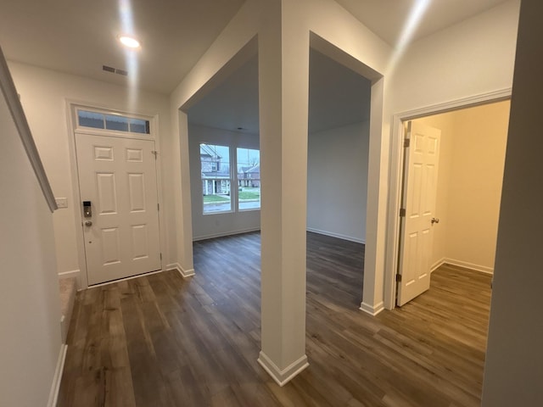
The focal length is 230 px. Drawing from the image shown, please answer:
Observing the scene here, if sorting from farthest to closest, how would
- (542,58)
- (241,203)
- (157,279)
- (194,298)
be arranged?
1. (241,203)
2. (157,279)
3. (194,298)
4. (542,58)

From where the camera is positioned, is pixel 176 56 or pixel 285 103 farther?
pixel 176 56

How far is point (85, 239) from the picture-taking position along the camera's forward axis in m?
2.99

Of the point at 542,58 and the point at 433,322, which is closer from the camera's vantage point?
the point at 542,58

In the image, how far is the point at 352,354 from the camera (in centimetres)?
187

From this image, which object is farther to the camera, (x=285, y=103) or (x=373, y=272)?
(x=373, y=272)

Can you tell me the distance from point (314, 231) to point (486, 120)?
13.6 feet

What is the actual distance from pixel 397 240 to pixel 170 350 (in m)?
2.43

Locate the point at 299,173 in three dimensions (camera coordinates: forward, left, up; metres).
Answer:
(1.57, -0.19, 0.21)

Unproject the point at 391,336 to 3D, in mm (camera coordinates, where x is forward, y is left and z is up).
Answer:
(2080, -1106, -1223)

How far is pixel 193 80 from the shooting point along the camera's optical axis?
2637 millimetres

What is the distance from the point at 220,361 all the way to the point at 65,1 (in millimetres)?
2984

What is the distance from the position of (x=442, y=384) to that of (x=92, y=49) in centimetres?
417

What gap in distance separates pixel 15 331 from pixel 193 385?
3.61ft

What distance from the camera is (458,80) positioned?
1903mm

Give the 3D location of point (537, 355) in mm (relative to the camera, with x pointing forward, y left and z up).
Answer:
(708, -834, -477)

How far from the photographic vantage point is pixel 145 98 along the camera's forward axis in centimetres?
327

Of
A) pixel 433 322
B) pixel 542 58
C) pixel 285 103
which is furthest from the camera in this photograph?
pixel 433 322

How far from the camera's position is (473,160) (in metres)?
3.54

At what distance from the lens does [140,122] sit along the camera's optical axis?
3.32 m

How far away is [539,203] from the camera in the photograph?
692 mm

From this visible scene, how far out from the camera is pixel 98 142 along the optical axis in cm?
300

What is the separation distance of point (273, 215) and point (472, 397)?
1.78 meters
